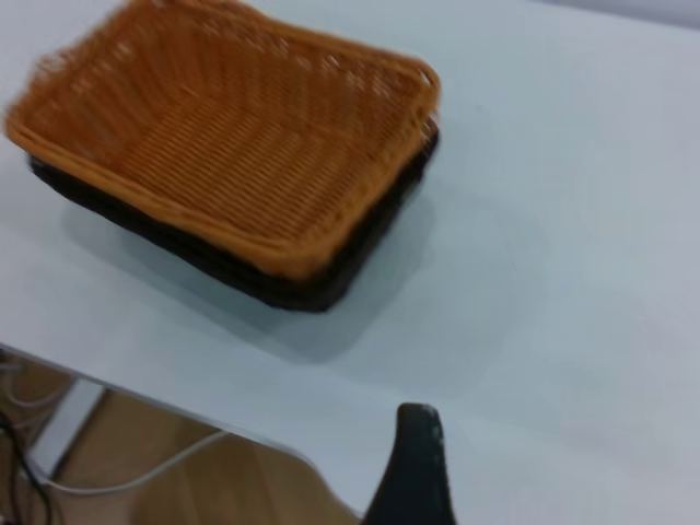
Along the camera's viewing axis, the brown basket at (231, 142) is 59.7 cm out.
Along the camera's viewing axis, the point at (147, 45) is 59.8 cm out.
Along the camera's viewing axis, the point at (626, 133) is 63.1 cm out.
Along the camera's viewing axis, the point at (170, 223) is 46.8 cm out.
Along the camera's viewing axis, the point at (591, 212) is 58.5 cm out.
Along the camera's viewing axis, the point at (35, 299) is 56.8 cm out.
